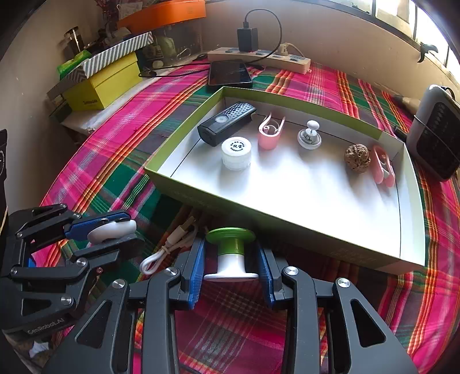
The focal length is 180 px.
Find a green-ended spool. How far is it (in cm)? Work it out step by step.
Position in the image: (230, 239)
Edges: (208, 241), (253, 240)
Apparent size = √((253 − 208)² + (241 − 240)²) = 45 px
Actual size ≈ 3.0 cm
Distance = focal length × actual size ÷ apparent size = 180 × 3.0 ÷ 45 = 12.0 cm
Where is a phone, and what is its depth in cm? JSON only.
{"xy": [232, 73], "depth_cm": 27.7}
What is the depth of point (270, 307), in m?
0.067
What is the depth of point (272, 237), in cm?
12.2
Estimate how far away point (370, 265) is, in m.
0.094
